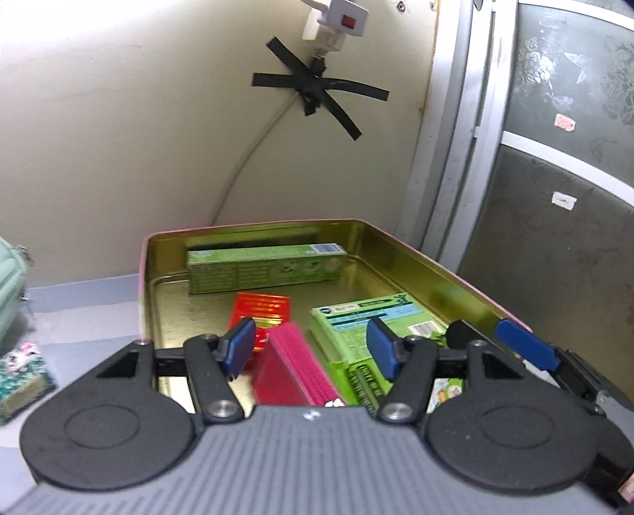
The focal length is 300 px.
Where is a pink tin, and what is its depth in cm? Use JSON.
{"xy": [254, 232], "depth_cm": 35.5}
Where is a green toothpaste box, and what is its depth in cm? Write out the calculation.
Position in the image: (264, 269)
Edges: (266, 246), (268, 287)
Size in pixels = √((268 - 266)² + (287 - 246)²) = 41 px
Actual size ≈ 4.9 cm
Distance = focal length · actual size / size in pixels = 300 · 4.9 / 41 = 35.9 cm
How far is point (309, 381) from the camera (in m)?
0.152
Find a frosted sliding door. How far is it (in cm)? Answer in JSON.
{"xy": [555, 218], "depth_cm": 31.5}
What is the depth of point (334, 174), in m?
0.436
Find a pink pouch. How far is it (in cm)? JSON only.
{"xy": [289, 369], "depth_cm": 16.1}
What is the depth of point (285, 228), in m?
0.374
